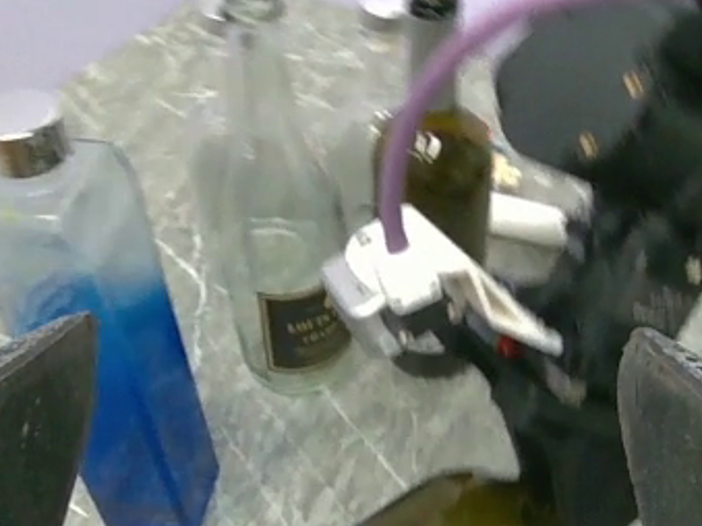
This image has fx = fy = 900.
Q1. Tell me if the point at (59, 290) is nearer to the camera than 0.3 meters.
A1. No.

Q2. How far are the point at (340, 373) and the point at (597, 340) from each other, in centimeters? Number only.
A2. 33.7

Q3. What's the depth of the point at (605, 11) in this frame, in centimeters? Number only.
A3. 26.9

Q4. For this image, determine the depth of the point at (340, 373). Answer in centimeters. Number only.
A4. 64.2

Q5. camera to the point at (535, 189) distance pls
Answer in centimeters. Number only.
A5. 77.0

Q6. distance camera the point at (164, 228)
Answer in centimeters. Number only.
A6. 76.3

